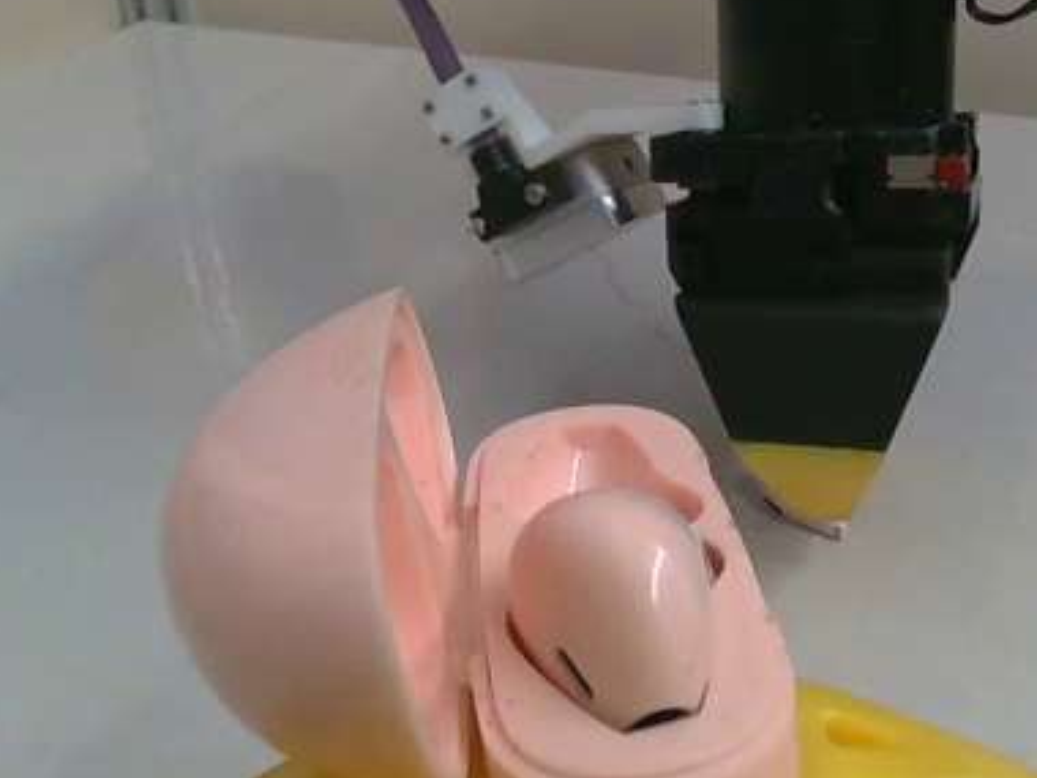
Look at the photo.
how far apart the pink charging case at <334, 566> and the earbud at <612, 580>
I need it in cm. Tell me briefly.
It comes to 1.7 cm.
How wide is the earbud at <612, 580>, so I know how far to open the claw (cm)? Tell me briefly.
About 1.4 cm.
